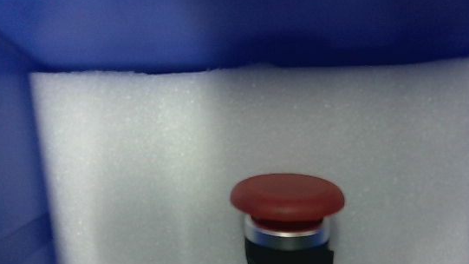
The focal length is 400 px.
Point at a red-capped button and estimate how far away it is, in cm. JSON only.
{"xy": [293, 200], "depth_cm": 12.5}
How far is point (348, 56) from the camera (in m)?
0.149
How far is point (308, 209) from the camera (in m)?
0.125
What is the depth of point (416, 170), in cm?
15.9
